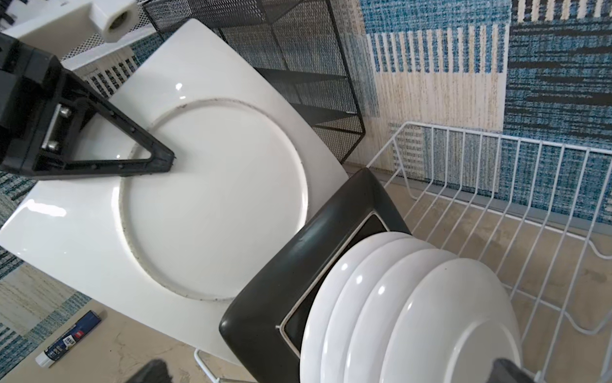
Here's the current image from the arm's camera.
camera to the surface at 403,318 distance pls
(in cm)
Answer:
Somewhere near 23.4 centimeters.
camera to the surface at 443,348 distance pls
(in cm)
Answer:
Somewhere near 23.1 centimeters.
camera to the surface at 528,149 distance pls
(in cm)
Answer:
Somewhere near 46.1 centimeters.
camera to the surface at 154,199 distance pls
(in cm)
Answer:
Somewhere near 25.5 centimeters.
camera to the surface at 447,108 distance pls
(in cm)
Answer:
Somewhere near 51.3 centimeters.
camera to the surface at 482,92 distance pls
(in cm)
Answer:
Somewhere near 46.2 centimeters.
